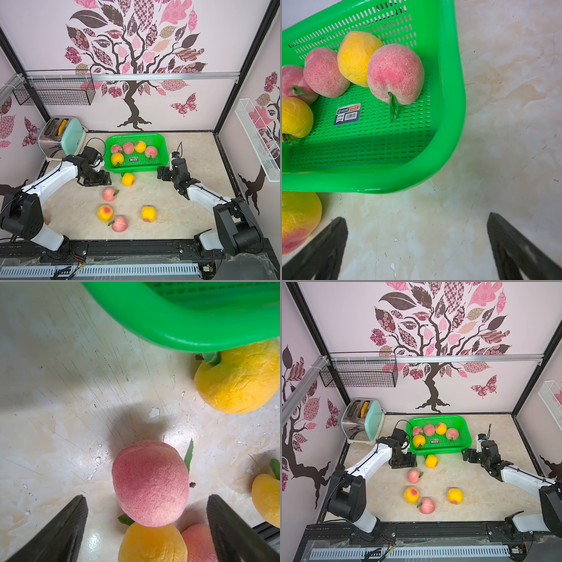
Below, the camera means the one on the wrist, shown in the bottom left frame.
Query: What's the left-right separation from the fingertips to the pink peach near 150,483, in centimeters? Use signs: + is right.
Result: 0.5
Query: Along the tool's pointing axis, how far past the tip is the pink peach near 150,483, in centimeters?
Result: 2.6
